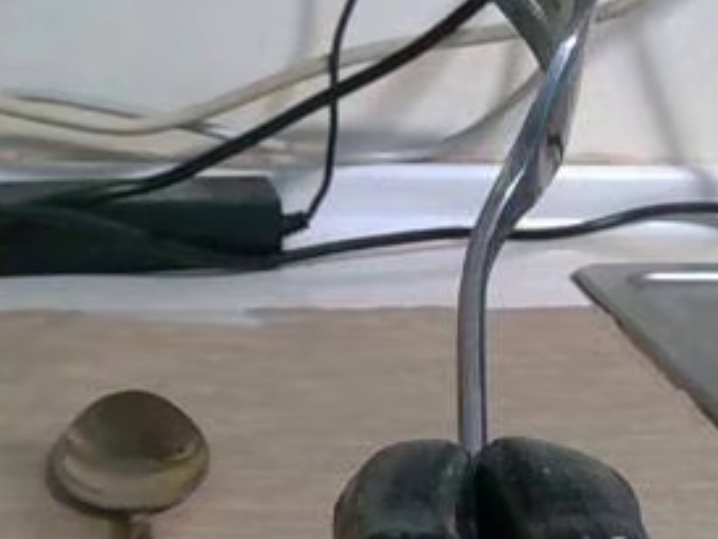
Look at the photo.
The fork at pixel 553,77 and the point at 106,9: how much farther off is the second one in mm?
383 millimetres
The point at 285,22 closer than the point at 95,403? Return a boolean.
False
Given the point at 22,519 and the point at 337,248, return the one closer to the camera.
The point at 22,519
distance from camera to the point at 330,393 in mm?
355 millimetres
